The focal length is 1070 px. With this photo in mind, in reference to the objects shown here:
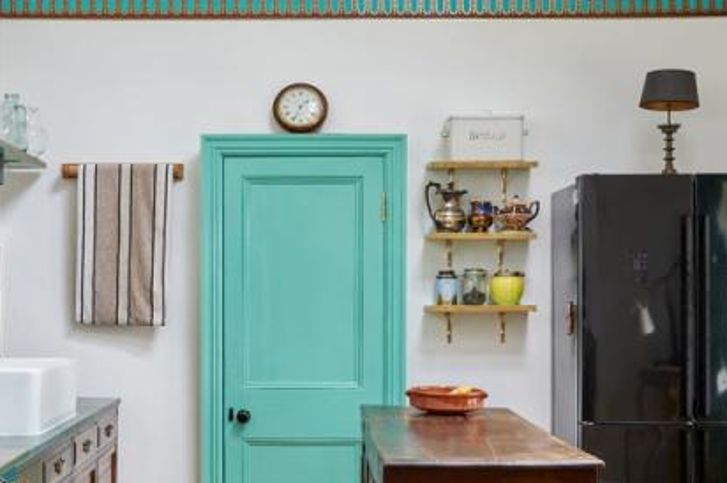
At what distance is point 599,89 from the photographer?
5827 mm

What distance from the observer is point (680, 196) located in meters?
5.18

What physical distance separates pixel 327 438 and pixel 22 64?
8.38ft

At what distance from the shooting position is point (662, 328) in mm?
5132

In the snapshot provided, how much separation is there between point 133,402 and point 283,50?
6.65ft

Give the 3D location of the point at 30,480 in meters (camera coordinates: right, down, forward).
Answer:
(-1.11, 0.80, 3.47)

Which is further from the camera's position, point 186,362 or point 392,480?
point 186,362

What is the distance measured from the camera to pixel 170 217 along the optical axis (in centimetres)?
555

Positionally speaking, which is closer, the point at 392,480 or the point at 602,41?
the point at 392,480

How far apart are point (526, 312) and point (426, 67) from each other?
1.40m

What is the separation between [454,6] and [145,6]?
5.35ft

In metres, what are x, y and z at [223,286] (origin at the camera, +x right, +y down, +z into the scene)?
(-0.73, 0.23, 5.52)

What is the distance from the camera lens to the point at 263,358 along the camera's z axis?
18.1ft

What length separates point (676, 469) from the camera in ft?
16.7

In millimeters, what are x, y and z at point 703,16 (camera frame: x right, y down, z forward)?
(1781, -1179, 5909)

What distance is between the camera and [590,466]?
10.3ft

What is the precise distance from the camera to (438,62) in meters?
5.77

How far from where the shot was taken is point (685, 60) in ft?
19.3

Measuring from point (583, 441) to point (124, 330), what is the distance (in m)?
2.38

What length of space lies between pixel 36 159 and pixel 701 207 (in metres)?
3.20
